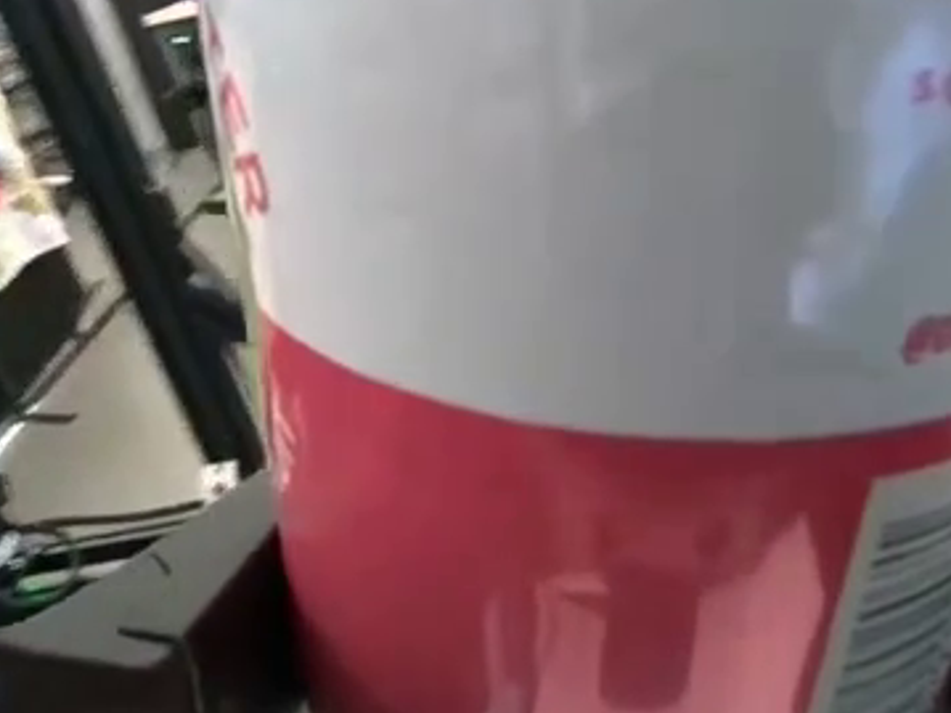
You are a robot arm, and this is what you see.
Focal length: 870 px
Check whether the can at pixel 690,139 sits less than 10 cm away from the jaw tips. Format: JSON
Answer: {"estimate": true}
